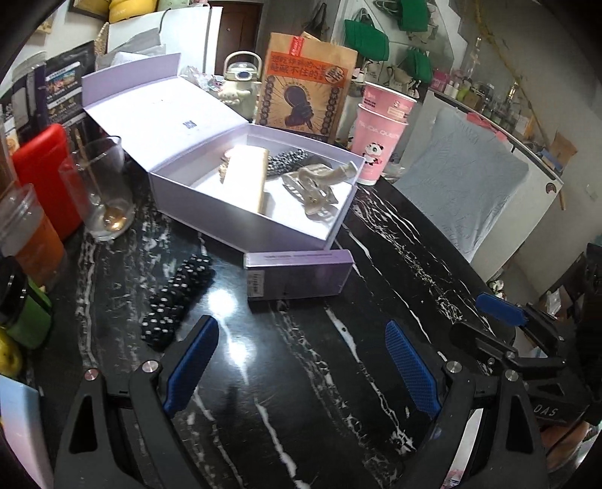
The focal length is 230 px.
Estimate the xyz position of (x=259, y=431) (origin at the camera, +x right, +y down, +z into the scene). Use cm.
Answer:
(-3.0, 13.3, 13.4)

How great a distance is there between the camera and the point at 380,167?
366 mm

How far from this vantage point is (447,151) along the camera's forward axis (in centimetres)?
69.2

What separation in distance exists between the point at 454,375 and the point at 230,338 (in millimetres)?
169

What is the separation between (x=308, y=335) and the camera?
0.197 meters

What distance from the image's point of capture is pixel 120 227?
0.723 feet

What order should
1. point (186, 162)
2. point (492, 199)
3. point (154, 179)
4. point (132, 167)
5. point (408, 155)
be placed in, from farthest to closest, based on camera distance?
point (408, 155) > point (492, 199) > point (132, 167) > point (186, 162) > point (154, 179)

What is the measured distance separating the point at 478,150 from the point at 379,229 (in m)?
0.727

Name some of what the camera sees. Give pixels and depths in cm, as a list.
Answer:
- purple carton (299,277): 19.4 cm
- box (248,233): 22.3 cm
- worktop (301,376): 17.1 cm

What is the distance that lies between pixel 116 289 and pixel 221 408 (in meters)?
0.160

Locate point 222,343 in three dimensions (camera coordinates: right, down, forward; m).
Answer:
(-0.065, 0.075, 0.177)

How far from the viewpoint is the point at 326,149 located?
1.162 feet

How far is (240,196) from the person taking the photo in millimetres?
237

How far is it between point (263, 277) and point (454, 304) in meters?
0.242

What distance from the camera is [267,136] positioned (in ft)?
1.232

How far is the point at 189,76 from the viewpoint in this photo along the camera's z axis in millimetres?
375

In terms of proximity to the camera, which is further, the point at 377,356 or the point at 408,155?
the point at 408,155

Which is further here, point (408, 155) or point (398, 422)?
point (408, 155)
